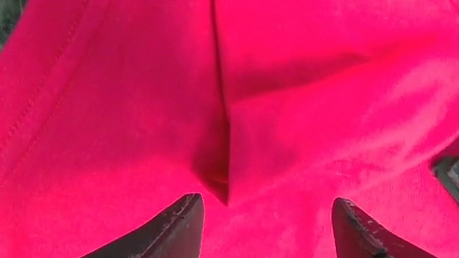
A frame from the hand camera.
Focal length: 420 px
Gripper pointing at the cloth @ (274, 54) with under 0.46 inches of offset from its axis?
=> Nope
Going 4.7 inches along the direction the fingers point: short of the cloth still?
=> Nope
